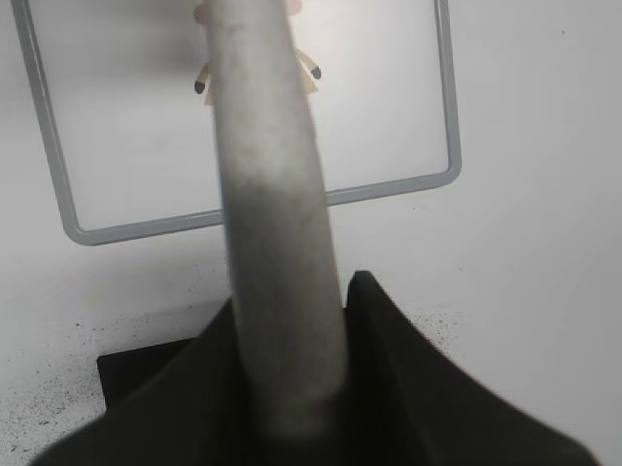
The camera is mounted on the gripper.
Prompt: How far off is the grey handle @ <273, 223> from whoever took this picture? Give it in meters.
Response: 0.075 m

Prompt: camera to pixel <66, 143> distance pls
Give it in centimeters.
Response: 24.7 cm

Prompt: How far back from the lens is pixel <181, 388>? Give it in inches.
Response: 2.8 in

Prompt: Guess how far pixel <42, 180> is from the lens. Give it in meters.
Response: 0.252 m

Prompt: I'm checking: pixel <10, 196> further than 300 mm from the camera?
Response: No

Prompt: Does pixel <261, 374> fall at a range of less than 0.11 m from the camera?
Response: Yes

